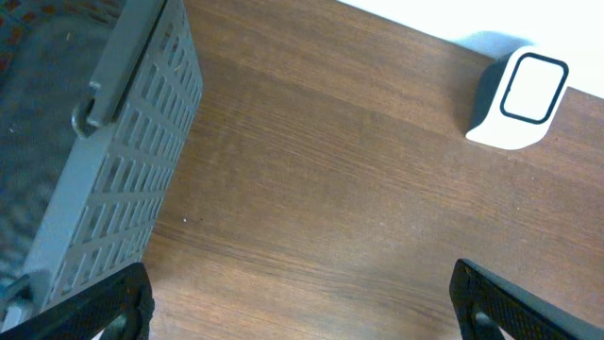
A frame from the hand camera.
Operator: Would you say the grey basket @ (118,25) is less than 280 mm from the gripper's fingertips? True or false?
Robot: True
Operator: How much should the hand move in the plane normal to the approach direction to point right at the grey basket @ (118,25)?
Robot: Left by 106 mm and up by 71 mm
